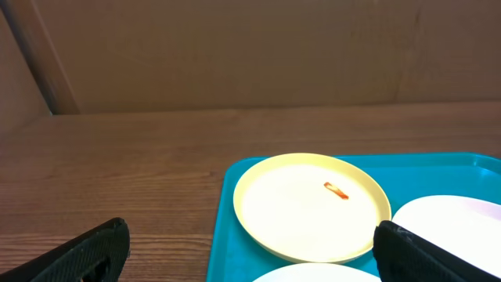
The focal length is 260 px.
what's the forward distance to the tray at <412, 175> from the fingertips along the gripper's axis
About 9in
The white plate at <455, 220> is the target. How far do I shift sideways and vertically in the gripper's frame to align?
Right 9in / down 5in
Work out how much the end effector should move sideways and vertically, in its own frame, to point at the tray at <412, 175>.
Right 9in / down 5in
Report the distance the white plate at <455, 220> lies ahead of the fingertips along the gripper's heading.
About 6in
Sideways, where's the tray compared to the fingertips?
Right 9in
